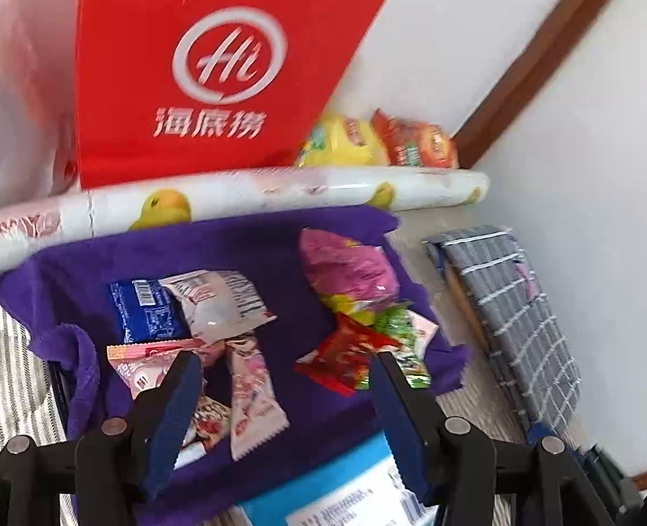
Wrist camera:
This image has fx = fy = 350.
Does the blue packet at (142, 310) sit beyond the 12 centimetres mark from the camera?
Yep
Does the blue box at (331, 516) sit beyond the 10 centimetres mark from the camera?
Yep
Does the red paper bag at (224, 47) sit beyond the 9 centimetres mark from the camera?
Yep
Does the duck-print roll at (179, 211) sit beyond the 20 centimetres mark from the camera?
Yep
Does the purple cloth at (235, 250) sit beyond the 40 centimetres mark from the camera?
Nope
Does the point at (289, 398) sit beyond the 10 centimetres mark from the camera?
Yep
